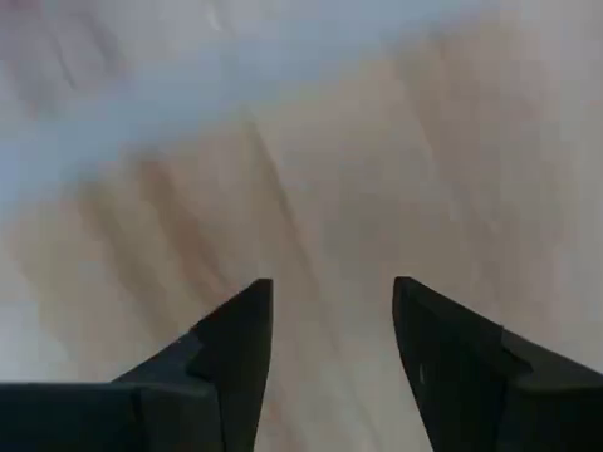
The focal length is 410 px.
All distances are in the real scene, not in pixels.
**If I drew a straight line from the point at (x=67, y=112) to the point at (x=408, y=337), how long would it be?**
4.6 in.

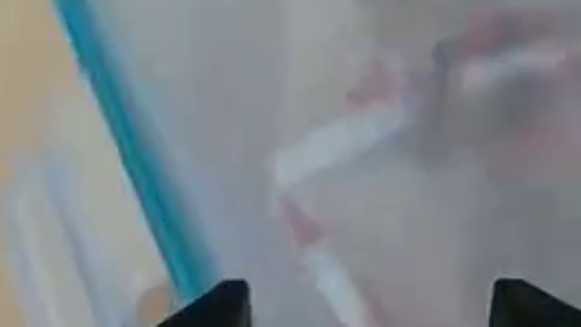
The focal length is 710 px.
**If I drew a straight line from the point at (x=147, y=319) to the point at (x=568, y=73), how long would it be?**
5.6 in.

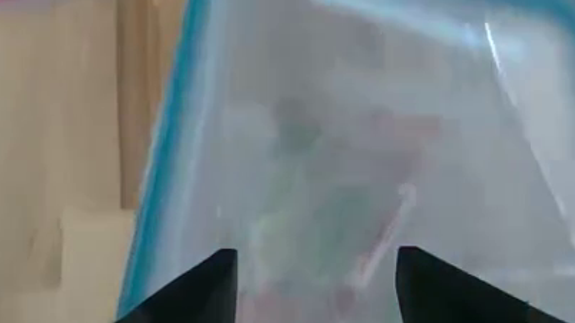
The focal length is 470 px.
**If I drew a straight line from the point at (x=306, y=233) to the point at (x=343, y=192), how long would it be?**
1.2 in.

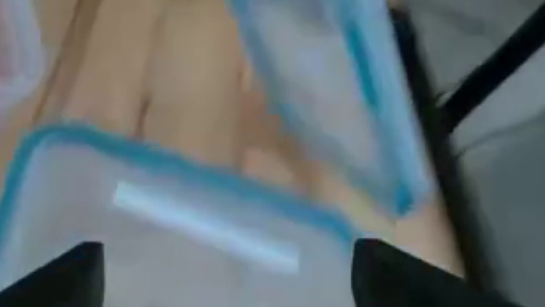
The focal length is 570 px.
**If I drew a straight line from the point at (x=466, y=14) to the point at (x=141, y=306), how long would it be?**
118.9 in.

